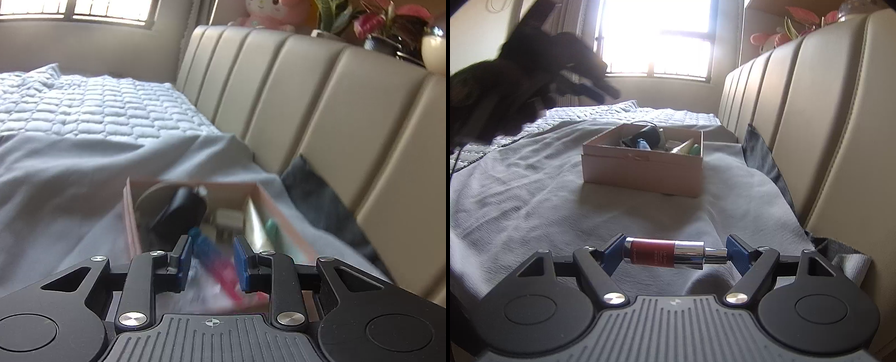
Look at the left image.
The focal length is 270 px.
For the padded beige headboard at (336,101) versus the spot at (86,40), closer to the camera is the padded beige headboard at (336,101).
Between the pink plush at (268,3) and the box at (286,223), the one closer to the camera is the box.
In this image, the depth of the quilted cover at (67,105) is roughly 27.4 inches.
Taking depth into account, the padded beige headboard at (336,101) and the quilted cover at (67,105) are 28.8 inches apart.
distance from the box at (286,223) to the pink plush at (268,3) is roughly 42.5 inches
